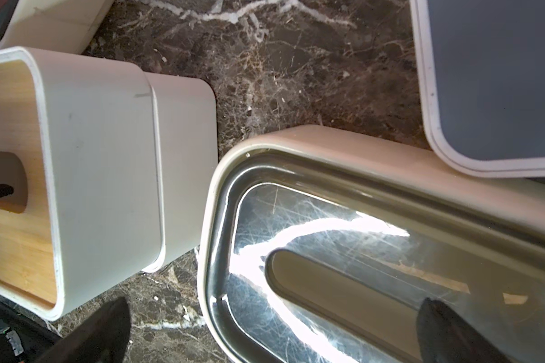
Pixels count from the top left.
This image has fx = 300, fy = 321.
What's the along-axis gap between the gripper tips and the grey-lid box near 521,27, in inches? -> Estimated 1.7 inches.
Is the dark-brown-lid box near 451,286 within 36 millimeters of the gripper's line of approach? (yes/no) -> no
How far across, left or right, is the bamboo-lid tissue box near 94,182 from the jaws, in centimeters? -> About 8.8 centimeters left.
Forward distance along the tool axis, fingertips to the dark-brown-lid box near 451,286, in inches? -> Approximately 0.6 inches.
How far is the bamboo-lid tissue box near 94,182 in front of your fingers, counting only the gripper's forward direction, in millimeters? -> That'd be 63 millimeters.
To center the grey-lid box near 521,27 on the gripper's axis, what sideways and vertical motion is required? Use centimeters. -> Go 8.2 centimeters right and 7.5 centimeters up.
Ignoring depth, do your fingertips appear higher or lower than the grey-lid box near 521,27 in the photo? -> In the photo, the fingertips appear lower than the grey-lid box near 521,27.
